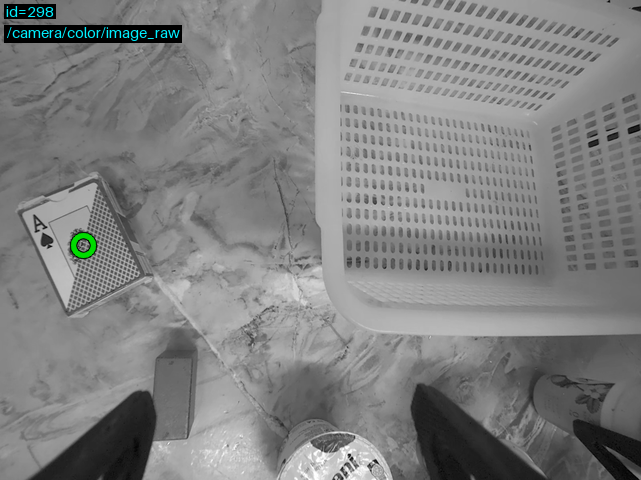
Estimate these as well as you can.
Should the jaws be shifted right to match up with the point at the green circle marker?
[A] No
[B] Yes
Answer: A
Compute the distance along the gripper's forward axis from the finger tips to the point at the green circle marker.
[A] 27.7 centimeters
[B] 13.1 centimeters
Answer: B
